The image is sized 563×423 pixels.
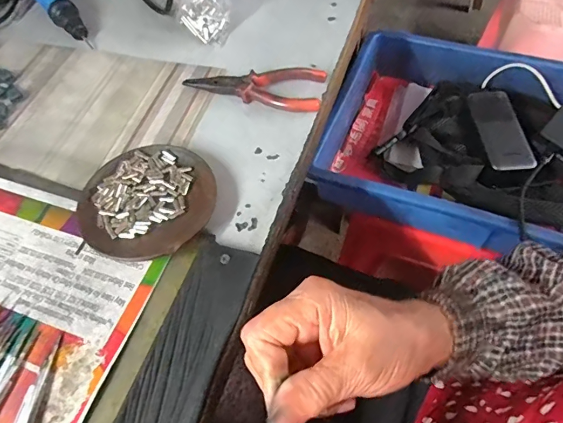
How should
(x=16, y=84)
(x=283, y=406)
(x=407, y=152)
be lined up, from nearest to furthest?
(x=283, y=406) → (x=16, y=84) → (x=407, y=152)

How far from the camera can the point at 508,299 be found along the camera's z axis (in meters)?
0.25

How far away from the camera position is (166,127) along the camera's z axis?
40.7 cm

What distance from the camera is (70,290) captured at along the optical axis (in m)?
0.32

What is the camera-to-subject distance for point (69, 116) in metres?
0.43

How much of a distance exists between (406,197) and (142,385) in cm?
32.4

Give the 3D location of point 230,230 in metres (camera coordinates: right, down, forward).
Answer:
(-0.043, 0.016, 0.342)

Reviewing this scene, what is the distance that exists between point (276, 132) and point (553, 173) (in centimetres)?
35.6

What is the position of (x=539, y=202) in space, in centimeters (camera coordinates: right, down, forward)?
(31.1, -1.1, 49.1)

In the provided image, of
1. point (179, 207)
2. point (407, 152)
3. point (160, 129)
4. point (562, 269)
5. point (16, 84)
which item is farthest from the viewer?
point (407, 152)

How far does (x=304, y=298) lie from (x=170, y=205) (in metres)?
0.18

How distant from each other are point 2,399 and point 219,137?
10.56 inches

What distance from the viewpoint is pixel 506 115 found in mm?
544

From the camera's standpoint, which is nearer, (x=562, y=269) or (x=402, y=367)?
(x=402, y=367)

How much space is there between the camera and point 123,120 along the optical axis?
0.42m

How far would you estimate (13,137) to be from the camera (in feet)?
1.35

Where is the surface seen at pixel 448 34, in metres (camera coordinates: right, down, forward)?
(0.688, -0.727, 1.671)

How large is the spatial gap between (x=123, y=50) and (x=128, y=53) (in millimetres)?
10

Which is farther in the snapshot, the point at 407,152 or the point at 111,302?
the point at 407,152

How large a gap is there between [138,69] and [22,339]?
0.30 metres

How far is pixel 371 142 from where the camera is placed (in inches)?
23.51

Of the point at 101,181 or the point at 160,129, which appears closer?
the point at 101,181

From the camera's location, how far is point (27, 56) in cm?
48.7
